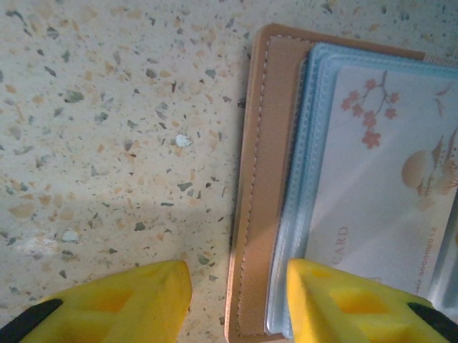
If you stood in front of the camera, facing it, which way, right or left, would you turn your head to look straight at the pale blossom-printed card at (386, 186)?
left
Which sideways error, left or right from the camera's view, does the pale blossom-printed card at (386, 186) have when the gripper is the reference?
right
